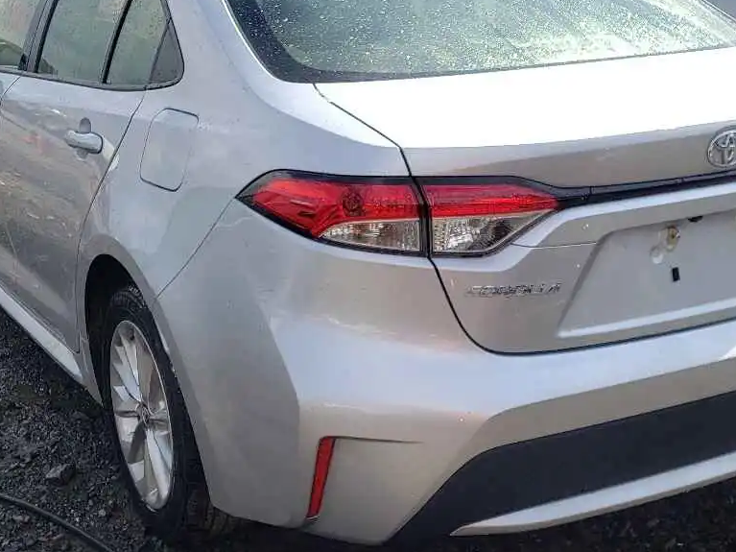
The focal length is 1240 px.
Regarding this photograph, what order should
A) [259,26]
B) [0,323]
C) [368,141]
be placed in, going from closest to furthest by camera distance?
[368,141]
[259,26]
[0,323]

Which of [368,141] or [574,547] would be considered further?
[574,547]

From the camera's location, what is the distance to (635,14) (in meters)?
3.25

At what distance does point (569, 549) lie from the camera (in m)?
3.24

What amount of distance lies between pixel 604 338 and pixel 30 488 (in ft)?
6.59

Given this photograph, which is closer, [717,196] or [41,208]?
[717,196]

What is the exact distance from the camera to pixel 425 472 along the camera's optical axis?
2.48m

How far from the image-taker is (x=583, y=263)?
97.5 inches

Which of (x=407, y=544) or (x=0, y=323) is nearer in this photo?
(x=407, y=544)

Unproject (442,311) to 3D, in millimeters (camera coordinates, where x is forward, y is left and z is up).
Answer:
(2439, -148, -70)

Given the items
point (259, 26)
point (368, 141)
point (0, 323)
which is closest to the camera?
point (368, 141)

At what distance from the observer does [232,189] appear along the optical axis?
8.78 feet

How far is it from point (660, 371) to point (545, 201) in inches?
17.7

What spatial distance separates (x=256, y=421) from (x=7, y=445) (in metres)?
1.73

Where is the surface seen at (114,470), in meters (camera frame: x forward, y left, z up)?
(3.84, 0.78, -0.60)

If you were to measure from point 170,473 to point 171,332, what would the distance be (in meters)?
0.49

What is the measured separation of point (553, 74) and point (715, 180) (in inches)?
17.5

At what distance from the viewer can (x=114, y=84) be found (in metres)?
3.39

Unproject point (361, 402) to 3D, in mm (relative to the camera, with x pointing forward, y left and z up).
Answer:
(2459, 13, -252)

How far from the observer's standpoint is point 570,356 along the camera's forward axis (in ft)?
8.23

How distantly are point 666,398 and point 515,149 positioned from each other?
0.63 meters

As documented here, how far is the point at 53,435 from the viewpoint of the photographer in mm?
4121

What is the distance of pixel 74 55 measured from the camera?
147 inches
